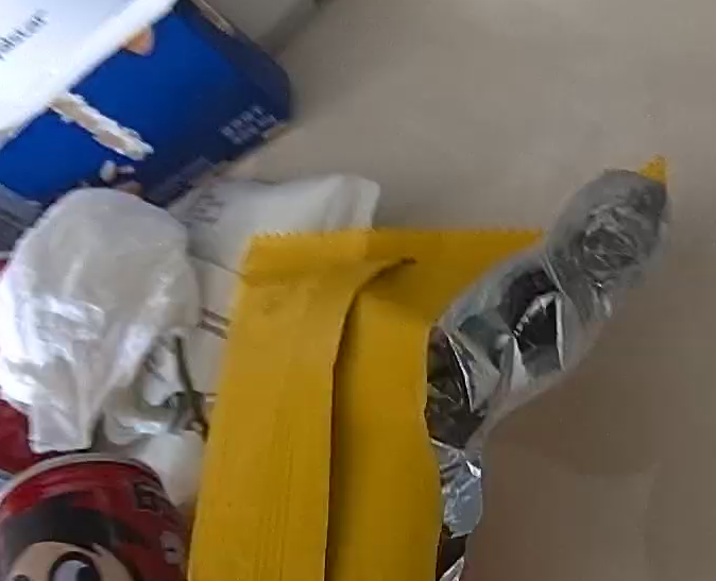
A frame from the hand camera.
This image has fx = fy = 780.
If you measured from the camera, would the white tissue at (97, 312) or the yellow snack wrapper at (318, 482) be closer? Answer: the yellow snack wrapper
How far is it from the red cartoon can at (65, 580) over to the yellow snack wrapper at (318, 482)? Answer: 8.7 centimetres
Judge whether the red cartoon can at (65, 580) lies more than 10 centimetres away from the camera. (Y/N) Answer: Y
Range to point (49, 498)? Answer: 15.8 centimetres
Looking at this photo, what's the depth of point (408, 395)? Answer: 9.3 centimetres
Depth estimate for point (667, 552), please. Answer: 13.2 centimetres
